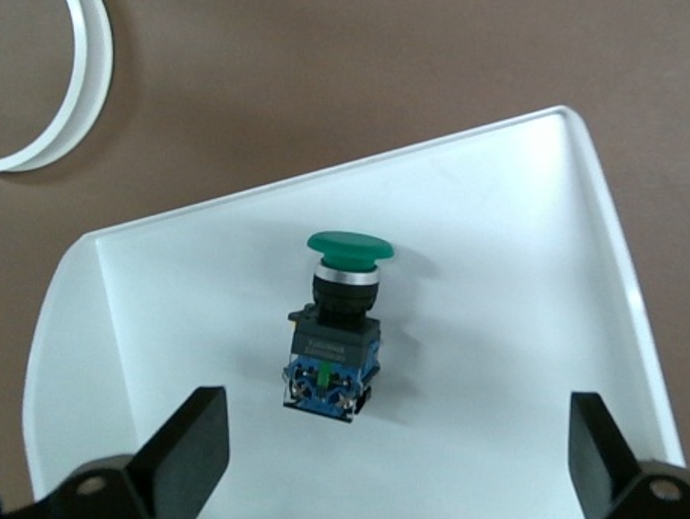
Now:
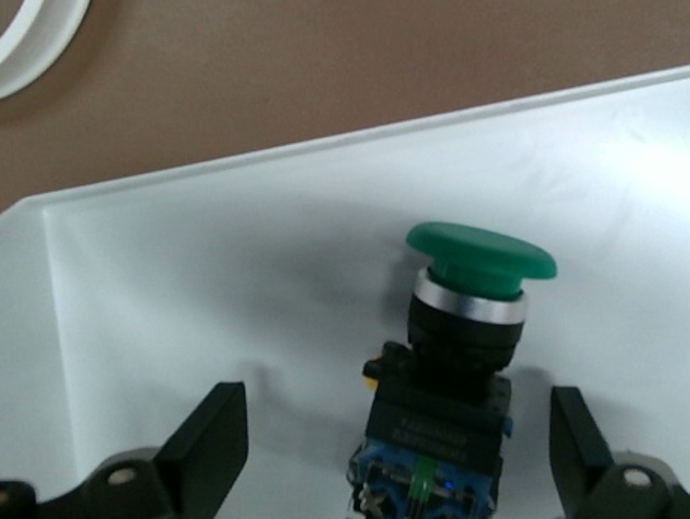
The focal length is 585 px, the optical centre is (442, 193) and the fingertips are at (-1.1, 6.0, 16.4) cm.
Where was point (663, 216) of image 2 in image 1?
[460, 218]
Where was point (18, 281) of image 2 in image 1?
[85, 285]
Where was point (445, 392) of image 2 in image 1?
[333, 325]
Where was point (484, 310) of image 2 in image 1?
[352, 278]
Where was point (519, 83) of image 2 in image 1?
[375, 143]
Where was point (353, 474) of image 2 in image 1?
[286, 375]
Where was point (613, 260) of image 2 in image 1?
[433, 245]
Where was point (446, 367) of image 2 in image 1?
[335, 311]
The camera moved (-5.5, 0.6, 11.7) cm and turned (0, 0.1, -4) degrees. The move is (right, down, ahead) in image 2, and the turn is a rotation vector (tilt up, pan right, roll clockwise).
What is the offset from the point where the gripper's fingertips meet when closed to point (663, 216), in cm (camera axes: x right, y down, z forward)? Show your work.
In image 1: (460, 218)
Lens distortion: small
With the camera's turn undone = (460, 218) rotated by (0, -0.1, 4) degrees = (457, 219)
Shift in x = 457 − 663 = -206 px
Pixels from centre = 457 − 442 = 15 px
Depth = (focal length × move right − pixels from centre × move ahead) / shift = (585 × (-5.5) − 15 × 11.7) / (-206) = (-3217.5 − 175.5) / (-206) = -3393 / (-206) = 16.5 cm
Right of the camera = (x − centre x) × depth / focal length = (663 − 442) × 16.5 / 585 = 6.2 cm
Down from the camera = (y − centre y) × depth / focal length = (216 − 193) × 16.5 / 585 = 0.6 cm
From the fingertips = (right, down, depth) − fingertips = (6.2, 0.6, 16.5) − (-1.1, 6.0, 16.4) = (7.3, -5.4, 0.1) cm
Would closing now pinch that exact spot? no
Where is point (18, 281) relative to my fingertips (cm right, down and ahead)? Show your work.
In image 1: (85, 285)
Lens distortion: small
With the camera's turn undone = (85, 285) rotated by (0, -0.1, 4) degrees = (78, 260)
Shift in x = 78 − 18 = 60 px
Pixels from centre = 78 − 442 = -364 px
Depth = (focal length × move right − pixels from centre × move ahead) / shift = (585 × (-5.5) − (-364) × 11.7) / 60 = (-3217.5 − (-4258.8)) / 60 = 1041.3 / 60 = 17.4 cm
Right of the camera ≈ -12.8 cm
Down from the camera ≈ 2.6 cm
From the fingertips = (right, down, depth) − fingertips = (-12.8, 2.6, 17.4) − (-1.1, 6.0, 16.4) = (-11.7, -3.4, 1.0) cm
Would closing now pinch that exact spot? no
